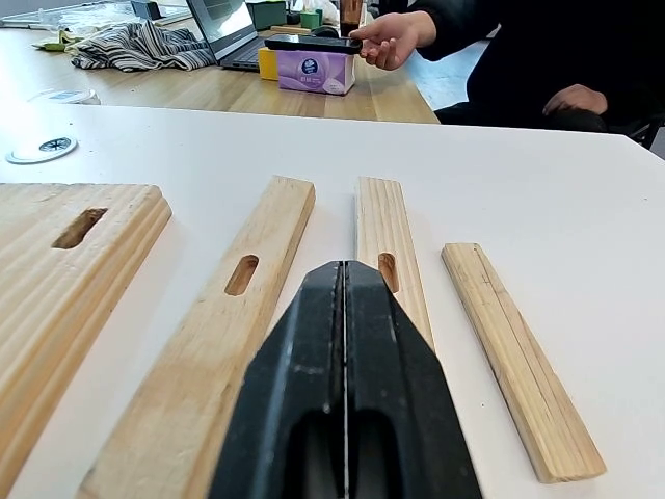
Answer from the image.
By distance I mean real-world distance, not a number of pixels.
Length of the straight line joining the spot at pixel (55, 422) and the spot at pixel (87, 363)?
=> approx. 2.7 cm
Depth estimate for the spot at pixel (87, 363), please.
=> approx. 14.7 cm
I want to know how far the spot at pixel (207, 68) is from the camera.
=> approx. 64.7 cm
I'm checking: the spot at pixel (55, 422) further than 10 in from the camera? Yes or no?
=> no
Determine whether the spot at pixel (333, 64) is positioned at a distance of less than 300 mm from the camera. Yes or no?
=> no
